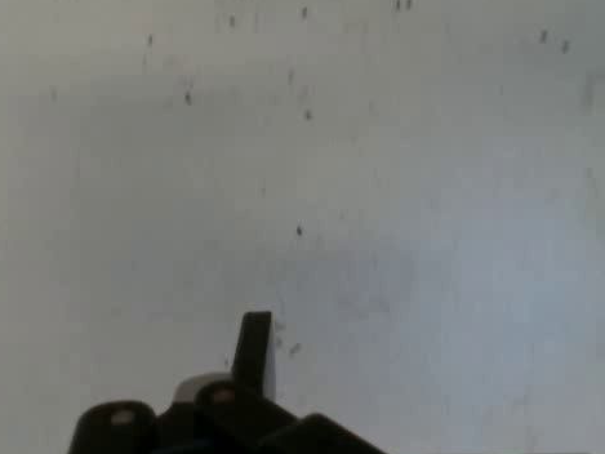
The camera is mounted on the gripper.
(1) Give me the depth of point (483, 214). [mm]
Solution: Approx. 338 millimeters
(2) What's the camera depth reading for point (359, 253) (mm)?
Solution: Approx. 338 millimeters
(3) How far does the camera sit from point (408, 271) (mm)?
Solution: Approx. 334 millimeters
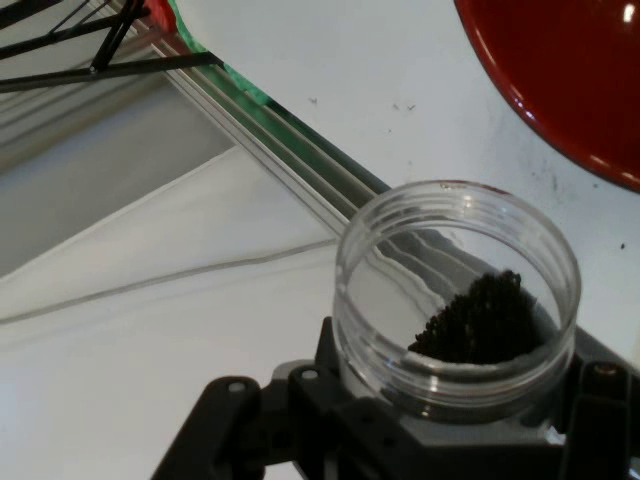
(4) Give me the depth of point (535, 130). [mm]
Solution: Approx. 235 millimeters
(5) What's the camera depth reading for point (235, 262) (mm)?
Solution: Approx. 773 millimeters
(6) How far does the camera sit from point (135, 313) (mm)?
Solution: Approx. 745 millimeters
